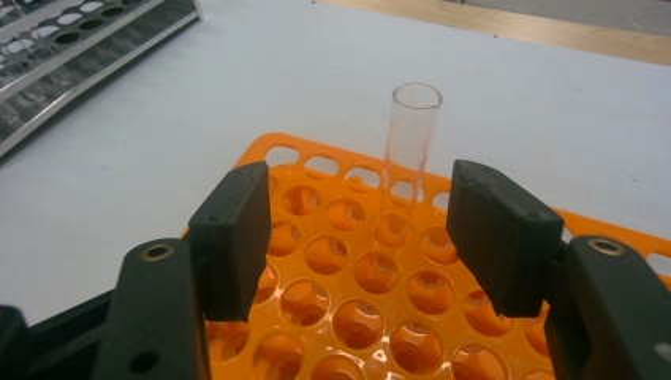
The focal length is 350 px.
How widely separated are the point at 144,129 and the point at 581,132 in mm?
334

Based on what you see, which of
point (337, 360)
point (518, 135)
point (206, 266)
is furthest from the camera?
point (518, 135)

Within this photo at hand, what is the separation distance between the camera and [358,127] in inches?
10.41

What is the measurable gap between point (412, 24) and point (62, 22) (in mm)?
311

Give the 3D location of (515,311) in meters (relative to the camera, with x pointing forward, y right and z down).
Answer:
(0.079, 0.042, 0.028)

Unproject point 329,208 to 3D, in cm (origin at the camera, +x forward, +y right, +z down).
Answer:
(16.1, -0.2, 0.9)

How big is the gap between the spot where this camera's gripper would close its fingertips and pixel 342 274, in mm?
41

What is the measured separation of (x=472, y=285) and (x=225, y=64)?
0.286 metres

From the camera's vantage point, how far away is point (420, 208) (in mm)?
160

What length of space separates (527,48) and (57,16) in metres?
0.407

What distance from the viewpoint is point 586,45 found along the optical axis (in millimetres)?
362

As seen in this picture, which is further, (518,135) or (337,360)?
(518,135)

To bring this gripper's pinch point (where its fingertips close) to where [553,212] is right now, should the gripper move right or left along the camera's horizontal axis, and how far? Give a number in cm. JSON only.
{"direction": "right", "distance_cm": 3.9}

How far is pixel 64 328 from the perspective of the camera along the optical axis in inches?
2.49

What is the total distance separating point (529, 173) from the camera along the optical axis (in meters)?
0.233

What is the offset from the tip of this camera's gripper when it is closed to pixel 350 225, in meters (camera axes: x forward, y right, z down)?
(0.046, -0.002, 0.010)

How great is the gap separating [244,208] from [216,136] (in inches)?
7.87

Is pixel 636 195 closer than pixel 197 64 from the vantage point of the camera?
Yes

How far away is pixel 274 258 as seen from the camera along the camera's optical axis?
14.6cm

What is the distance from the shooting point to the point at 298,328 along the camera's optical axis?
12.8 cm

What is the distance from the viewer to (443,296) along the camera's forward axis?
137 millimetres

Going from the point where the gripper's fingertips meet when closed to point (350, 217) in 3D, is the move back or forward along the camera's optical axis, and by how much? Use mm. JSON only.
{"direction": "forward", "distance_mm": 48}

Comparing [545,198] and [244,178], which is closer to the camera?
[244,178]

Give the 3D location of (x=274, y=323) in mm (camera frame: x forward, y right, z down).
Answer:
(130, -23, 51)

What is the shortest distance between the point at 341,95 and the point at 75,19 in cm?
22.3

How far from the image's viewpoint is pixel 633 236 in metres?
0.150

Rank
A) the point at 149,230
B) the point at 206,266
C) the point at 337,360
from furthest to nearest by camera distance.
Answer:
the point at 149,230 > the point at 337,360 > the point at 206,266
